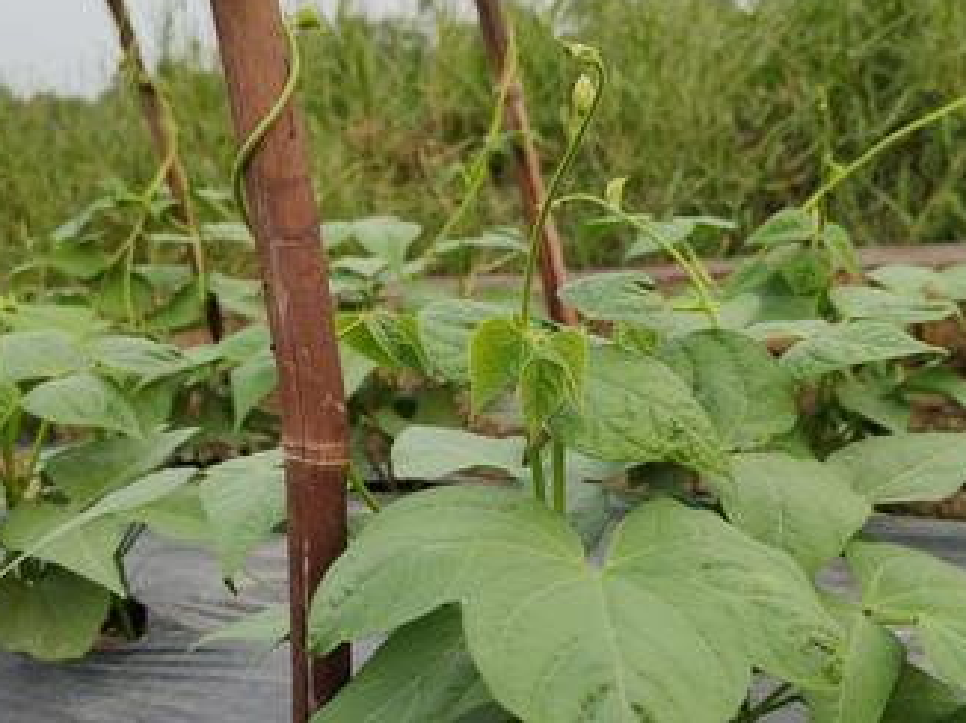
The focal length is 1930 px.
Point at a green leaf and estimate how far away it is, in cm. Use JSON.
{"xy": [585, 617], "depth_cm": 62.7}
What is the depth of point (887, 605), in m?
0.70
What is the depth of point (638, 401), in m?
0.68
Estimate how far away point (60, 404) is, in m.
0.88
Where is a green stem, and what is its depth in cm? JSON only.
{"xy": [555, 188], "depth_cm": 67.0}
